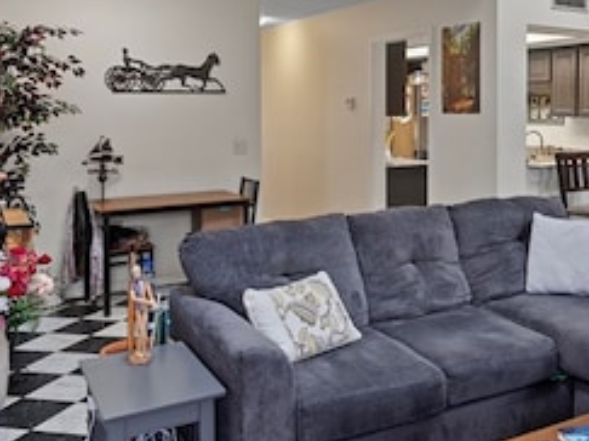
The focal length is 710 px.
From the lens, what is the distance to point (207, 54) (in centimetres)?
615

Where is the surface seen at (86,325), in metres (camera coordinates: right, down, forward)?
(-1.30, 0.65, 5.19)

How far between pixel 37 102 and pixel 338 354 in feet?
9.60

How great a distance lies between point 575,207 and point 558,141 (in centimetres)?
184

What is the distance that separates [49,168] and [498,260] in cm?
359

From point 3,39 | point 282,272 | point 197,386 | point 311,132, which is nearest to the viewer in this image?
point 197,386

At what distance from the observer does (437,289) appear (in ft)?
11.2

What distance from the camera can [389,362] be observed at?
2.77 m

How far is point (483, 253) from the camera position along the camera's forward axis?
11.8ft

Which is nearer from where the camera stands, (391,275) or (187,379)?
(187,379)

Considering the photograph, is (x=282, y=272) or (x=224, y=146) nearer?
(x=282, y=272)

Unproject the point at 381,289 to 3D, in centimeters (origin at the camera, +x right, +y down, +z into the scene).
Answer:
(42, 31, 334)

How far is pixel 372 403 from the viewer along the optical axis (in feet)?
8.49

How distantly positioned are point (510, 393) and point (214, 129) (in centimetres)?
399

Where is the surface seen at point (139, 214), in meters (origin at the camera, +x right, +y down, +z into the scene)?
(-1.08, -0.08, 5.59)

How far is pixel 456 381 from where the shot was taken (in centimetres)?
276

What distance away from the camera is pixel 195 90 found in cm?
616

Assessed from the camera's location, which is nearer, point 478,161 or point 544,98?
point 478,161

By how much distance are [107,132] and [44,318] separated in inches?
56.6

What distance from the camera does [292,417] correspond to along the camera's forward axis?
2.51 m

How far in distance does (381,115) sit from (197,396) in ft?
14.9

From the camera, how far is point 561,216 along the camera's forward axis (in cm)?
377

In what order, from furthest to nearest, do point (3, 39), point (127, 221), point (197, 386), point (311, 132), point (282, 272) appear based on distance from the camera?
1. point (311, 132)
2. point (127, 221)
3. point (3, 39)
4. point (282, 272)
5. point (197, 386)
